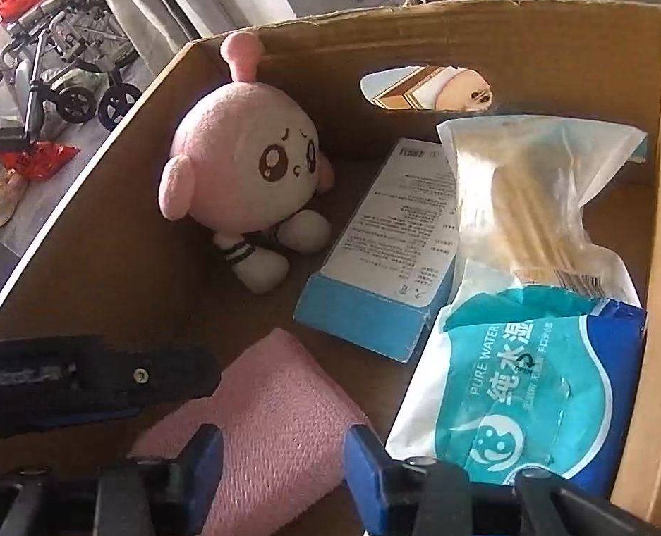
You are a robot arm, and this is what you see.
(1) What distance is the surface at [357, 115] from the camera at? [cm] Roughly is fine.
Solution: 33
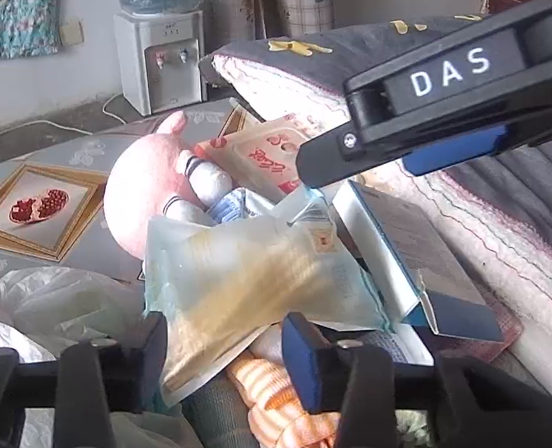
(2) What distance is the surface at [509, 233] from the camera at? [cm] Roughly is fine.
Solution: 31
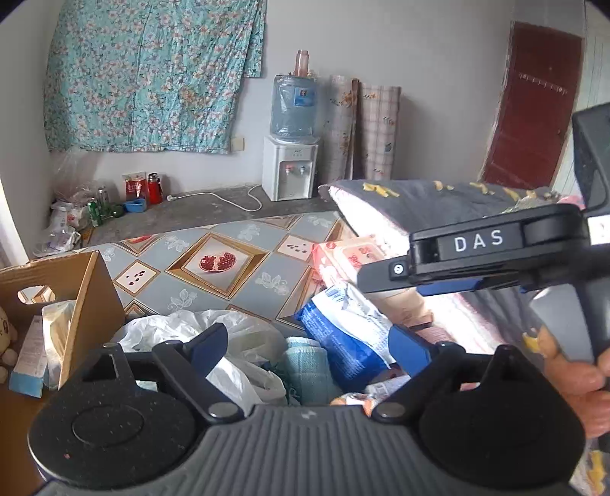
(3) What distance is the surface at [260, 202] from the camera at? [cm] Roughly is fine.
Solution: 172
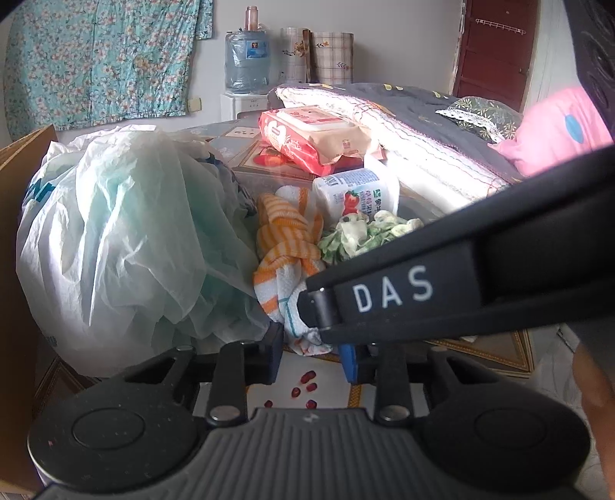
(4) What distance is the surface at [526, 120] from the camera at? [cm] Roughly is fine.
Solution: 36
